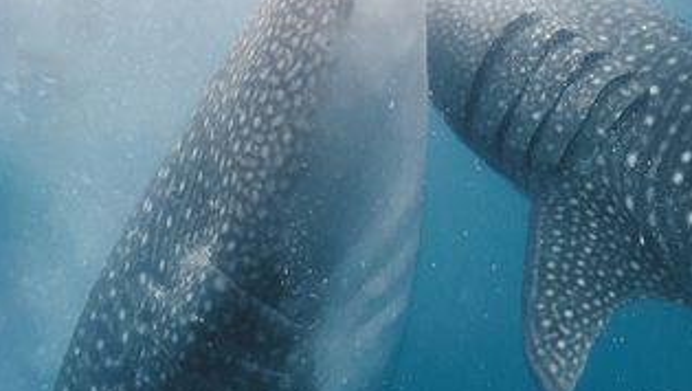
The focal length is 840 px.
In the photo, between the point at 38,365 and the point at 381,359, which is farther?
the point at 38,365

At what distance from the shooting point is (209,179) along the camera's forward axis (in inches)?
142

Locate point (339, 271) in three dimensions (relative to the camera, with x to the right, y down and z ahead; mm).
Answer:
(-20, 320, 3570)

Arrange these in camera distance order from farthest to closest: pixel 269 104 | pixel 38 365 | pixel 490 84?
pixel 38 365
pixel 490 84
pixel 269 104

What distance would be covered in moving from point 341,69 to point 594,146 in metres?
1.54

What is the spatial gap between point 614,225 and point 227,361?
199 centimetres

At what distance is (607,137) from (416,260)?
1.15 meters

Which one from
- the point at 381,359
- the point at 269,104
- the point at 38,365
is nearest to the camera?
the point at 269,104

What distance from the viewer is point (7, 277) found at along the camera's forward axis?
50.7 meters

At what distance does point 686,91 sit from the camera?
3.91 metres

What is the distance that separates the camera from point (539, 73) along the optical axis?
181 inches

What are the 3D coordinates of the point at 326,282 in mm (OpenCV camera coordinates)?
(-74, 364, 3551)

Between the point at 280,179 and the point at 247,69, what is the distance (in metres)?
0.56

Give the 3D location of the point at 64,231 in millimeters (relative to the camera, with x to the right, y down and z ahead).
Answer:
(-17736, 2510, 57847)

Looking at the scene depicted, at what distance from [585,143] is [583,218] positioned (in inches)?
15.3

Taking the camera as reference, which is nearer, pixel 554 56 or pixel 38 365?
pixel 554 56

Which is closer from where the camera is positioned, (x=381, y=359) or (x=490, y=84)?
(x=381, y=359)

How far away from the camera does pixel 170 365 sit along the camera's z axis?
139 inches

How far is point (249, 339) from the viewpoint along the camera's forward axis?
3.49 metres

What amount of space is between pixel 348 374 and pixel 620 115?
6.08 ft

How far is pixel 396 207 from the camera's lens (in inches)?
148

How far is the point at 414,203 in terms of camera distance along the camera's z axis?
12.8 feet

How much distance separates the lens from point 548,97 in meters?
4.49
